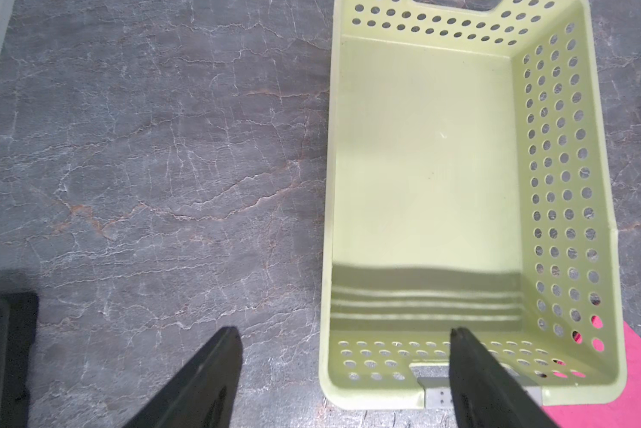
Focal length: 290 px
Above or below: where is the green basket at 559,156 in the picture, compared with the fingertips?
above

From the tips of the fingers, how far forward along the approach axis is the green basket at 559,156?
171 mm

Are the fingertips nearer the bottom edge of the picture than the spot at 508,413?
no

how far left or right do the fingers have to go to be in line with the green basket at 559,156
192 mm to the right

